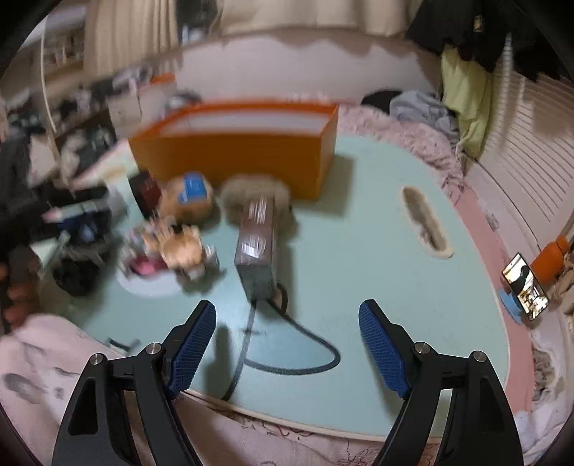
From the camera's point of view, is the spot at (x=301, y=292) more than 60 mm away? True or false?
True
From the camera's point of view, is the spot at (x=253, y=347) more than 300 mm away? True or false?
False
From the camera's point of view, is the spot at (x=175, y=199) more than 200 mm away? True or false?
False
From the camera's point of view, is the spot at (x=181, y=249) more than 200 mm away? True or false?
False
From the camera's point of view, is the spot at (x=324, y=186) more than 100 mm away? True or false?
True
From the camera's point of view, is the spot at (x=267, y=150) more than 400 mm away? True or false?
False
